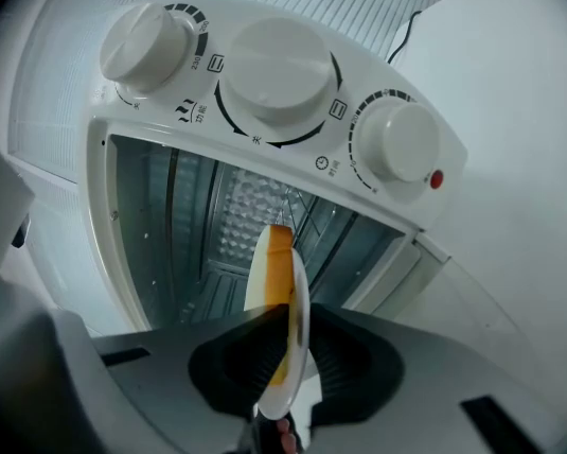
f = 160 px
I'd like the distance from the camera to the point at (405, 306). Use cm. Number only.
10.4
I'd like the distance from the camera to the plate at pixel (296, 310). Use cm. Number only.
9.9
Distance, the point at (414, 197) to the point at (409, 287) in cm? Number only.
7.8
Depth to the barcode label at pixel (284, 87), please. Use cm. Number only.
not in the image
